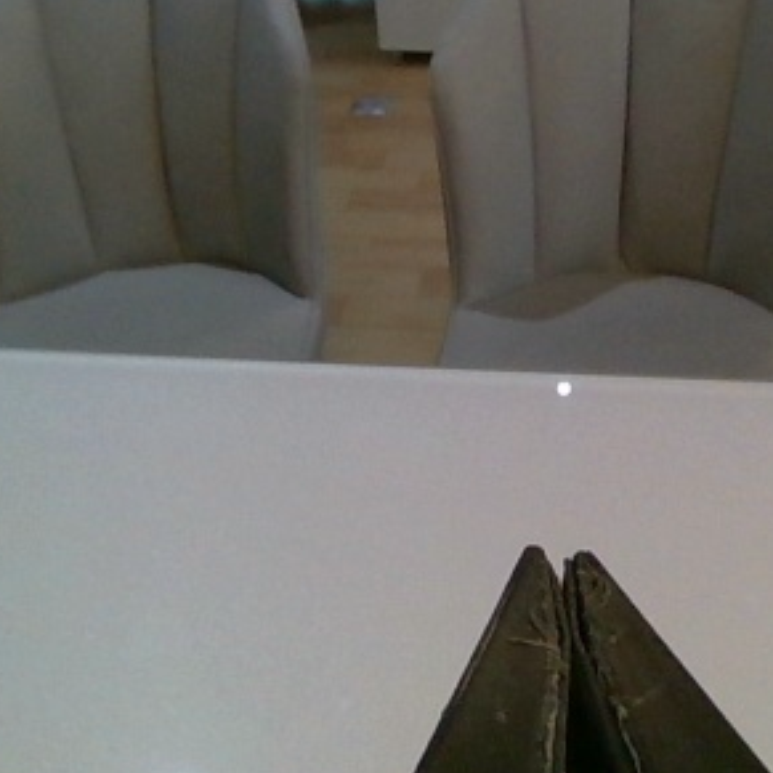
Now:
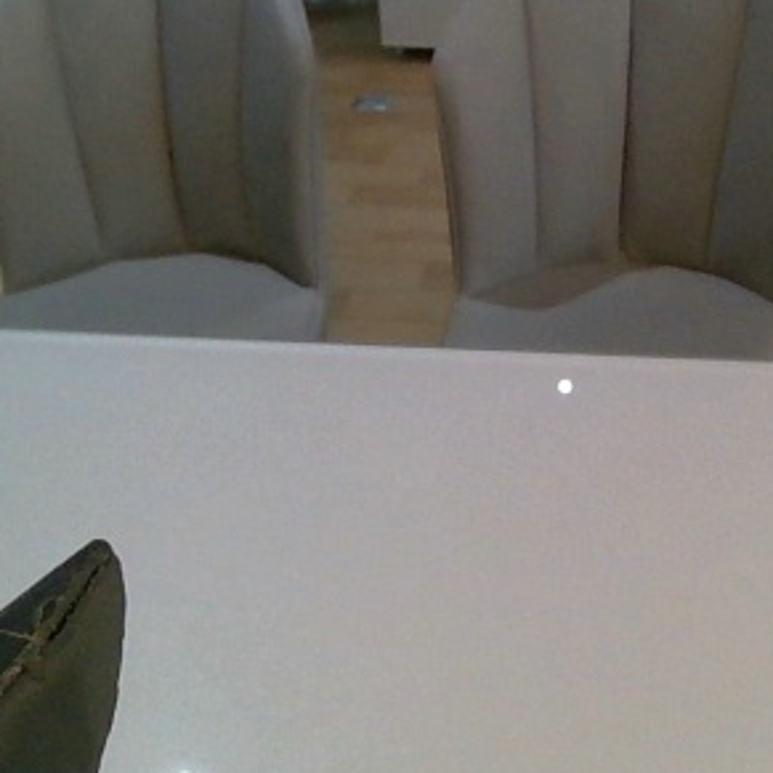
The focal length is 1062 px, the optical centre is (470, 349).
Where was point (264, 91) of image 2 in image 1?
[258, 100]
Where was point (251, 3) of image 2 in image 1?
[245, 11]
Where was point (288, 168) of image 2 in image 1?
[283, 177]
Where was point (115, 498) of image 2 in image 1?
[107, 516]
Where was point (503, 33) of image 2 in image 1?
[500, 40]
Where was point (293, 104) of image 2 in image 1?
[288, 113]
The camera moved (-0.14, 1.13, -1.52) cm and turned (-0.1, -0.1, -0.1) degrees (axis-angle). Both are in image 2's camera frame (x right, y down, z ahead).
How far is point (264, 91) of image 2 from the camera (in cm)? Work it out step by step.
Same point in image 1: (258, 100)
Lens distortion: small
Without the rotation = (258, 100) rotated by (0.1, 0.1, 0.1) degrees = (260, 98)
Disparity in y = 98 − 91 = 7 px, too small to triangulate
Depth ≈ 117.0 cm
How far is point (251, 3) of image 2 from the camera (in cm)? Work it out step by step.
Same point in image 1: (245, 11)
Lens distortion: small
Without the rotation = (245, 11) rotated by (0.1, 0.1, 0.1) degrees = (247, 9)
Disparity in y = 9 − 3 = 6 px, too small to triangulate
Depth ≈ 113.4 cm
